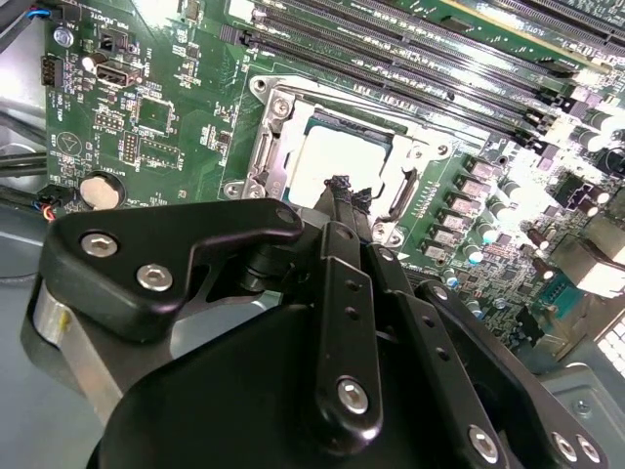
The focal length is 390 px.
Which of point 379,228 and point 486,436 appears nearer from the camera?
point 486,436

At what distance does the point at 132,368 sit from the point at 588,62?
0.208 m

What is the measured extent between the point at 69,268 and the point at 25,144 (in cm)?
19.4

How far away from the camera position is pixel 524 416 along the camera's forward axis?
0.274 ft

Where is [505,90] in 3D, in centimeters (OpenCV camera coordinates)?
(8.9, -6.5, 17.6)

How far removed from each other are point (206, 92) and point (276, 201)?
94mm

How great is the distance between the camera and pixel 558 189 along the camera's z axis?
203mm

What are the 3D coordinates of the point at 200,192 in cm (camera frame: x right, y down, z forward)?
(-5.9, -2.1, 20.8)

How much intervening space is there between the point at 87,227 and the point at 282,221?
50mm

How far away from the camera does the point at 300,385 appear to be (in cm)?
6.9

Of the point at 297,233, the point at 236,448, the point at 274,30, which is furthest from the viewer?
the point at 274,30

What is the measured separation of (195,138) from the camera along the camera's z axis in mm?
192

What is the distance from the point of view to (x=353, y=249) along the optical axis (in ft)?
0.372

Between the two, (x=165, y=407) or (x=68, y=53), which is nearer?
(x=165, y=407)

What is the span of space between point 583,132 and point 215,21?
0.180 metres

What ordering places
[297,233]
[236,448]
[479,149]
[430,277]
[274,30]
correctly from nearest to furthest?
1. [236,448]
2. [297,233]
3. [274,30]
4. [479,149]
5. [430,277]

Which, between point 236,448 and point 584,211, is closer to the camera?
point 236,448

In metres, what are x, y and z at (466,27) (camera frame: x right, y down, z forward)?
(0.061, -0.080, 0.149)

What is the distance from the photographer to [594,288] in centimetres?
19.9

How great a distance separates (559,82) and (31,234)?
11.17 inches

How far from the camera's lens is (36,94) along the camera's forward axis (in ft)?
0.644

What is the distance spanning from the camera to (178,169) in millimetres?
201

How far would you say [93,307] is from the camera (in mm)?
68
